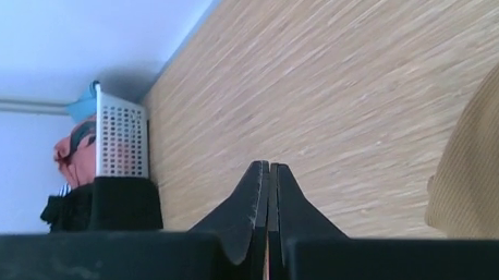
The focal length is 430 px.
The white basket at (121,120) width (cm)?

Close to 10.0 centimetres.

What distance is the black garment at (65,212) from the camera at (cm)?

84.3 centimetres from the camera.

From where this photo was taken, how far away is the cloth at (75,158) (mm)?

Maybe 881 millimetres.

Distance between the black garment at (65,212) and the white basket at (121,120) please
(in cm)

About 21.9 centimetres.

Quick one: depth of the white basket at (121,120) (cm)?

Estimated at 82.6 centimetres.

